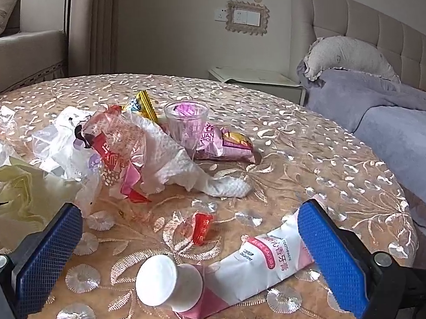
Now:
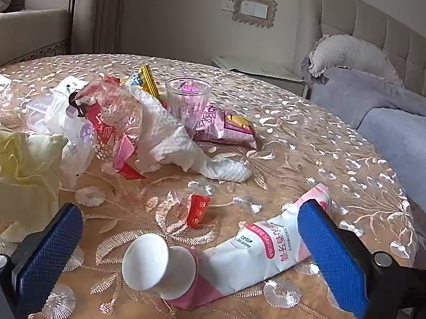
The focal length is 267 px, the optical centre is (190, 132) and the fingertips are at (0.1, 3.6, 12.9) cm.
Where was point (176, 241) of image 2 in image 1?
[184, 258]
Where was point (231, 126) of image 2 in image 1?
[229, 143]
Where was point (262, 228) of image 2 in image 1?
[262, 242]
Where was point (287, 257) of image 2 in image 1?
[288, 266]
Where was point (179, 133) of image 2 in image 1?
[181, 156]
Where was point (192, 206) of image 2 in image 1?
[197, 224]
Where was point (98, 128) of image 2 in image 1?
[105, 157]
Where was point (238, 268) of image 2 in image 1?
[242, 279]
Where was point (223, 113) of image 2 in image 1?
[220, 131]
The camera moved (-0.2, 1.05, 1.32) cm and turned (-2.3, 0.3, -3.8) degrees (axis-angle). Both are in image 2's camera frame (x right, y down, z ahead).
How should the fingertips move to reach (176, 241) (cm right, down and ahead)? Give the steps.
Same point in image 1: (184, 258)
Lens distortion: too large to triangulate
Depth ≈ 16.6 cm
Right of the camera ≈ -0.9 cm
Down from the camera ≈ 7.2 cm
From the fingertips = (right, down, depth) − fingertips = (-0.9, 7.2, 16.6) − (0.1, 3.6, 12.9) = (-1.0, 3.6, 3.7) cm
Between the fingers? no
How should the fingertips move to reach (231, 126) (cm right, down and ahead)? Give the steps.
Same point in image 1: (229, 143)
Lens distortion: small
With the camera's turn undone = (229, 143) rotated by (2.3, -0.3, 3.8) degrees = (227, 135)
Parallax in y = 135 − 126 = 9 px, too small to triangulate
Depth ≈ 29.6 cm
Right of the camera = (x − centre x) × depth / focal length = (231 − 190) × 29.6 / 267 = 4.5 cm
Down from the camera = (y − centre y) × depth / focal length = (126 − 132) × 29.6 / 267 = -0.7 cm
From the fingertips = (right, down, depth) − fingertips = (4.5, -0.7, 29.6) − (0.1, 3.6, 12.9) = (4.4, -4.3, 16.7) cm
Between the fingers? no
